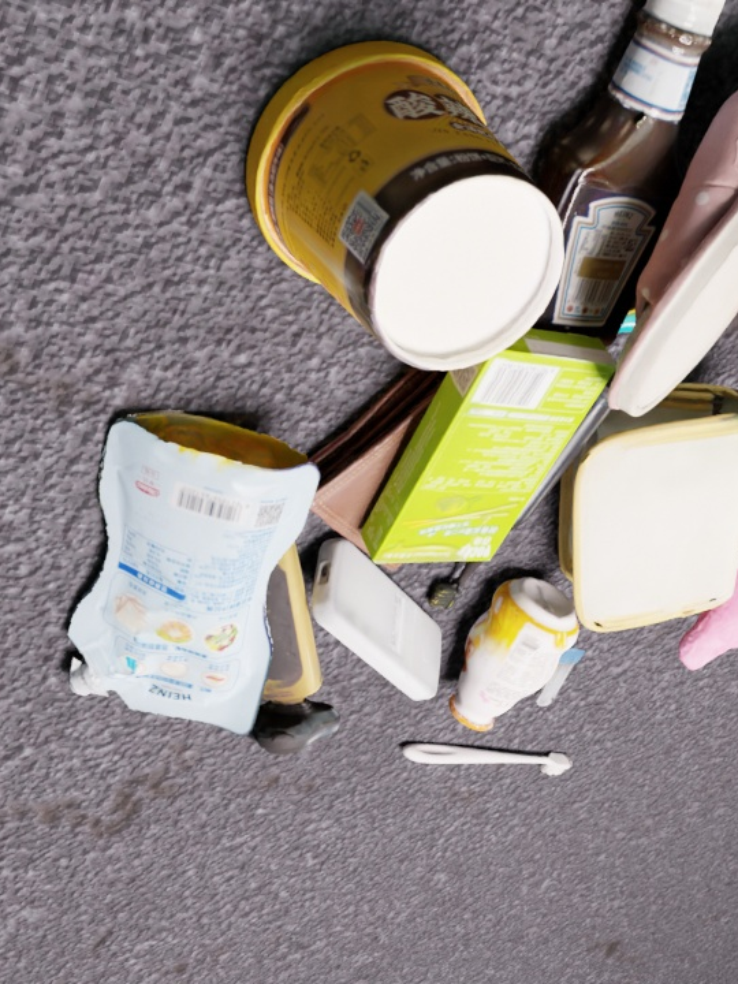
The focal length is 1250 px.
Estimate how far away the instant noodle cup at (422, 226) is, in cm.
56.0
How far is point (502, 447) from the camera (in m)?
0.67
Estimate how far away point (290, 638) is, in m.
0.70
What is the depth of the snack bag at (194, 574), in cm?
67.1
